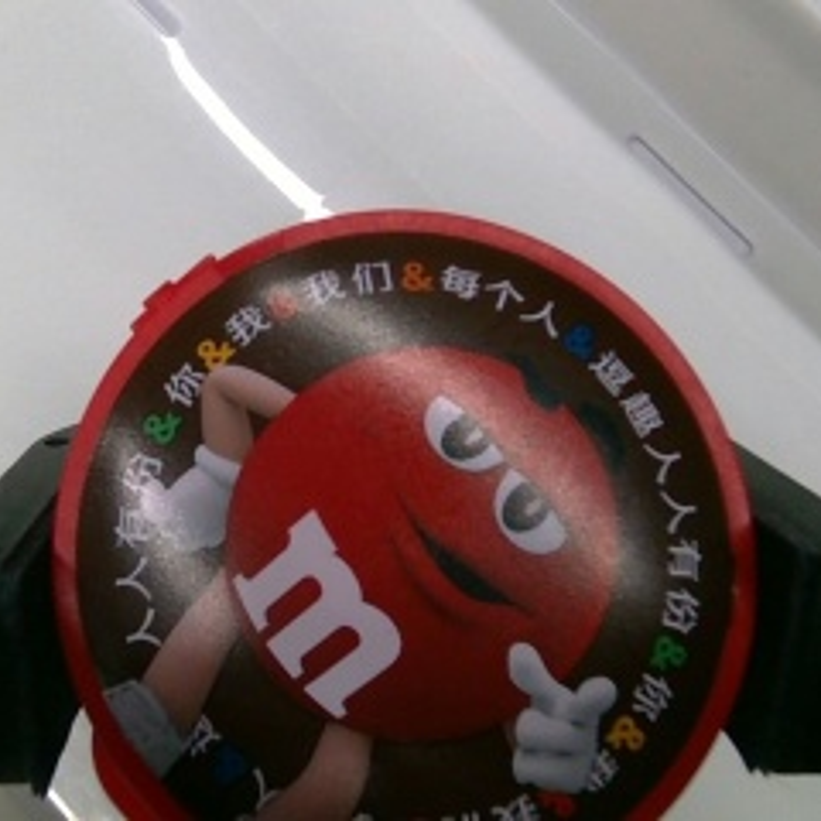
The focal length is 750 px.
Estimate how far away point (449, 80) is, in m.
0.158
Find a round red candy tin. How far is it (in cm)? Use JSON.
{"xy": [405, 538], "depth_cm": 5.8}
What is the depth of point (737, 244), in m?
0.154
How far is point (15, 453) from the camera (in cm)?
14.3
